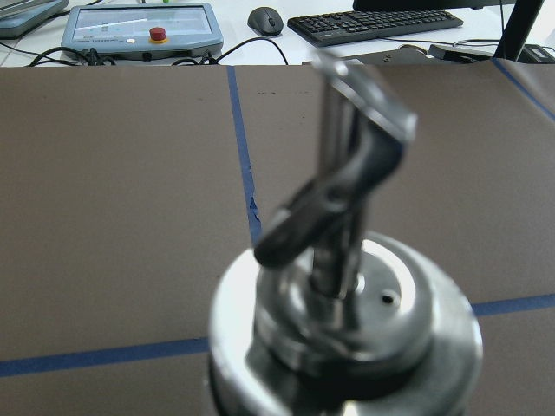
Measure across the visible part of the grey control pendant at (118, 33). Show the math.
Physical size ≈ 29.7 cm
Opposite edges: (63, 35), (220, 30)
Size in the image = √((220 − 63)² + (35 − 30)²) = 157 px
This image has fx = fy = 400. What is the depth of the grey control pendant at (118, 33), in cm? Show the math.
Distance = focal length × physical size ÷ size in the image = 400 × 29.7 ÷ 157 = 75.7 cm
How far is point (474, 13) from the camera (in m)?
1.12
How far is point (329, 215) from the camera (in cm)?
12.8
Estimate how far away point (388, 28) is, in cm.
93.5
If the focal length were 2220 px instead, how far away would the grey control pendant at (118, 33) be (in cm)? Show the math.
Distance = focal length × physical size ÷ size in the image = 2220 × 29.7 ÷ 157 = 420.0 cm
